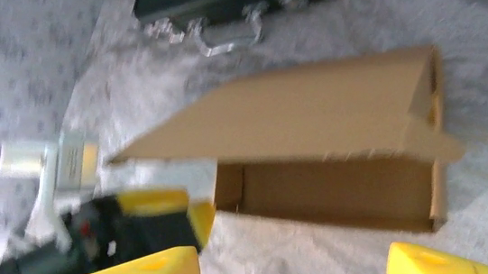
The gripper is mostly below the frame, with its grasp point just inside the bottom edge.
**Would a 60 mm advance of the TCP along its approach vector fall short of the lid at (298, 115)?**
yes

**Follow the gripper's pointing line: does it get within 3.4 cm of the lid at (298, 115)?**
yes

